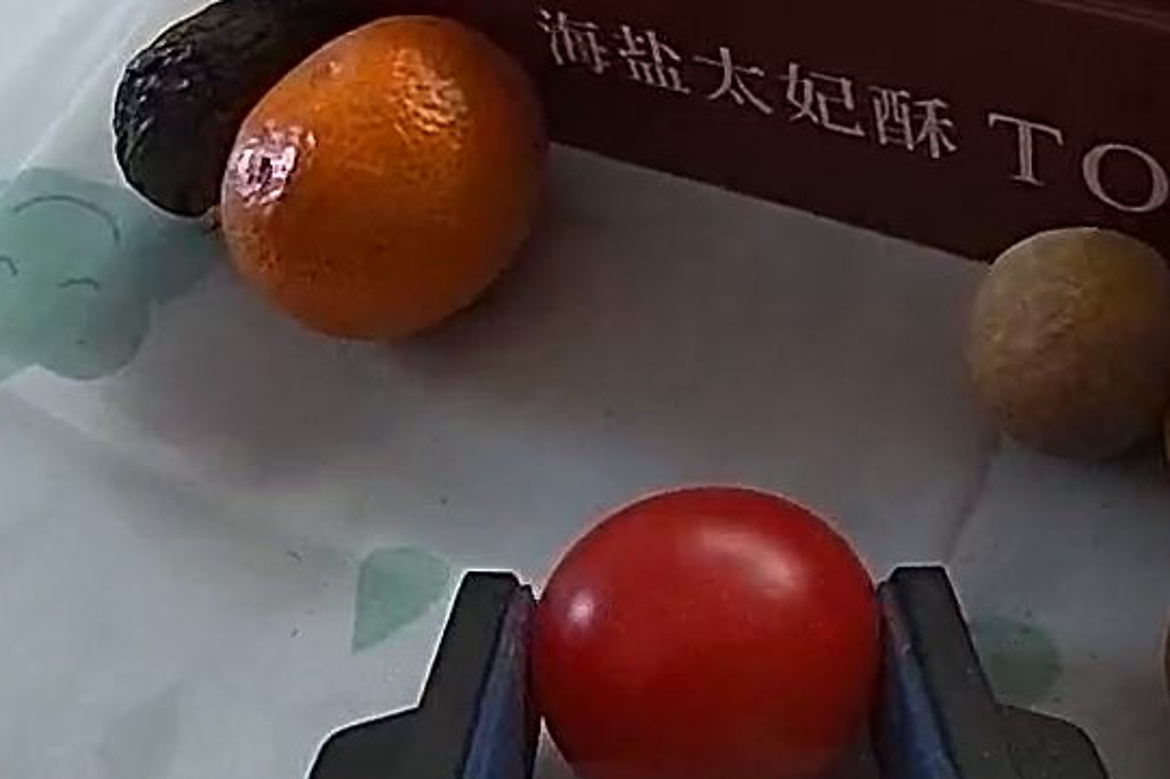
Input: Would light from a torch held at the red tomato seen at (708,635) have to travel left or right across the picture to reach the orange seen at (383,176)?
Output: left
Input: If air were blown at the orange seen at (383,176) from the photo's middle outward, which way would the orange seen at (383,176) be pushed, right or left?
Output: left
